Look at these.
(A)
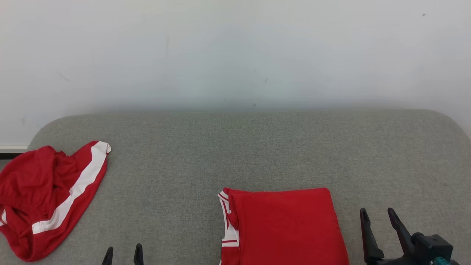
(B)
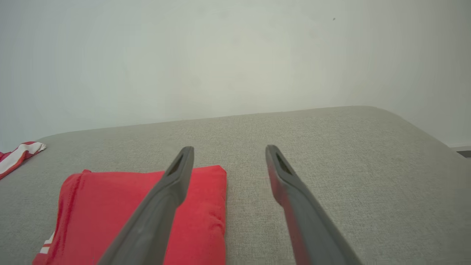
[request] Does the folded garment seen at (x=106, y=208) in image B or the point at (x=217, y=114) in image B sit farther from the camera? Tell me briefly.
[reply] The point at (x=217, y=114) in image B.
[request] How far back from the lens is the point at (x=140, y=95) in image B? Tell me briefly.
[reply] Roughly 62.7 centimeters from the viewpoint.
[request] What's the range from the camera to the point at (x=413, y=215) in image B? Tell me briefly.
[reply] It's roughly 19.4 centimeters from the lens.
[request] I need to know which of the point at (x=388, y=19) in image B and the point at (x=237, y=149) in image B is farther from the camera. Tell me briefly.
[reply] The point at (x=388, y=19) in image B.
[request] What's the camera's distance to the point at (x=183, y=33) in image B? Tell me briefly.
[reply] Depth: 52.4 centimeters.
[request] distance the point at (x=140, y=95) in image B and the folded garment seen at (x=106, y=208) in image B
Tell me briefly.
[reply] ~52.7 centimeters
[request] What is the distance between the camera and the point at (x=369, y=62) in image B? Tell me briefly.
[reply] The camera is 52.4 centimeters from the point at (x=369, y=62) in image B.
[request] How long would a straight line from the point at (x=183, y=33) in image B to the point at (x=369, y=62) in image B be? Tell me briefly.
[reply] About 55.7 centimeters apart.
